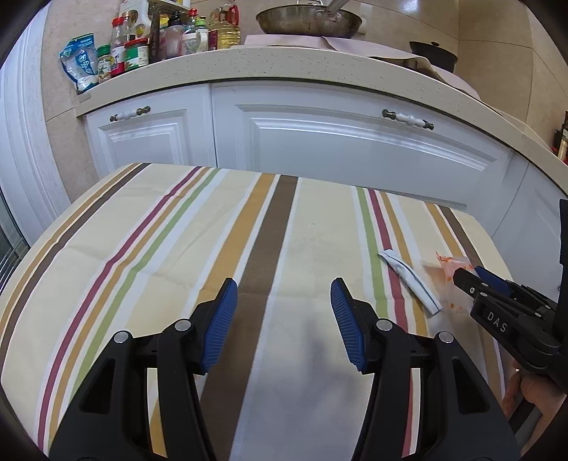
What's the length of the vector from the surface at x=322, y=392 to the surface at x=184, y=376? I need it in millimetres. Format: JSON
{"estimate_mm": 118}
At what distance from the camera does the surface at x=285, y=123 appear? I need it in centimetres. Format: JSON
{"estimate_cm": 39.4}
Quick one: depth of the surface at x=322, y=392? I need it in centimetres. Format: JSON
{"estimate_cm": 12.3}
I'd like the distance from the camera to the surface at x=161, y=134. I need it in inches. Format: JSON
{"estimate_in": 15.5}
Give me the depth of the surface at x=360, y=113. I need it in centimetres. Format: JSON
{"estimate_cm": 36.0}
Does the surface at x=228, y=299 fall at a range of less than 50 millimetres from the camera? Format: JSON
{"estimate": false}
